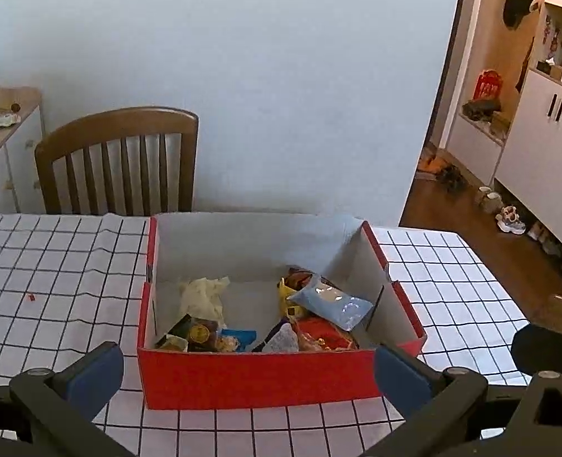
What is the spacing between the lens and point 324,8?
110.8cm

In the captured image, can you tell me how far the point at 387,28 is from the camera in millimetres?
1174

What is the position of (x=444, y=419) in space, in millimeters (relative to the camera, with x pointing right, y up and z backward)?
(34, -38, -73)

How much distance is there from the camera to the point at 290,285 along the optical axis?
521mm

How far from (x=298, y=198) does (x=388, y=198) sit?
35.8 cm

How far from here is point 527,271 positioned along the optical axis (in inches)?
83.14

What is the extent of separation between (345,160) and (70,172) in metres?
0.894

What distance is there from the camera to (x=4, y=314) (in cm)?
45.3

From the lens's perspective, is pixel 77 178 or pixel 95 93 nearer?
pixel 77 178

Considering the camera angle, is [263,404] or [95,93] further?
[95,93]

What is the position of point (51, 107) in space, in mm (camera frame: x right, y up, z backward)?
(-697, 382, -1108)

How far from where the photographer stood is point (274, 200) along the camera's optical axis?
1.468m

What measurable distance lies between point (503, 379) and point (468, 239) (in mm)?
1978

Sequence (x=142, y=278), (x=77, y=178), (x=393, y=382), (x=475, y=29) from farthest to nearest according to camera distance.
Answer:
(x=475, y=29) → (x=77, y=178) → (x=142, y=278) → (x=393, y=382)

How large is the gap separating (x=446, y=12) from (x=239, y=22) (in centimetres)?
67.6

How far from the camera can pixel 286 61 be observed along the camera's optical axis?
119.0cm

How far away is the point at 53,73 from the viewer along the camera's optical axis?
3.450ft

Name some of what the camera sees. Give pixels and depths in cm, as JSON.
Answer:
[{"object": "wooden chair", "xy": [120, 160], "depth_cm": 107.3}, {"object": "red packet", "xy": [323, 335], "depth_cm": 43.6}, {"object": "pale blue packet", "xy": [332, 305], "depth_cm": 45.6}, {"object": "red cardboard box", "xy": [259, 385], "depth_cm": 38.6}, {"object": "cream packet", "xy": [204, 296], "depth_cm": 48.4}]
